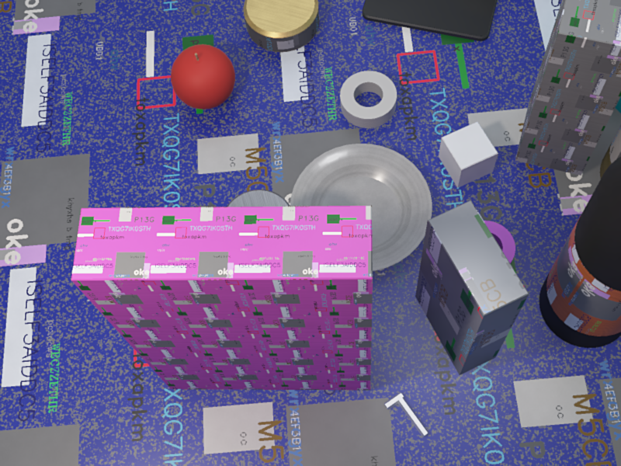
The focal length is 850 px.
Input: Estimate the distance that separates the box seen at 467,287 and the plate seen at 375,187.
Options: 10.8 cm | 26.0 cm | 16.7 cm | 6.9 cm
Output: 26.0 cm
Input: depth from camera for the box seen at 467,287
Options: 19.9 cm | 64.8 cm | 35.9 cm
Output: 64.8 cm
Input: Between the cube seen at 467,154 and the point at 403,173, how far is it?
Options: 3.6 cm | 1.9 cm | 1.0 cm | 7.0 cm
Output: 7.0 cm
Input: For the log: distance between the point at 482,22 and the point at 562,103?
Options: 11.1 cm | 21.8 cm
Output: 21.8 cm
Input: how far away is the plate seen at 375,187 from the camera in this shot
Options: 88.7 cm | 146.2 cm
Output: 88.7 cm
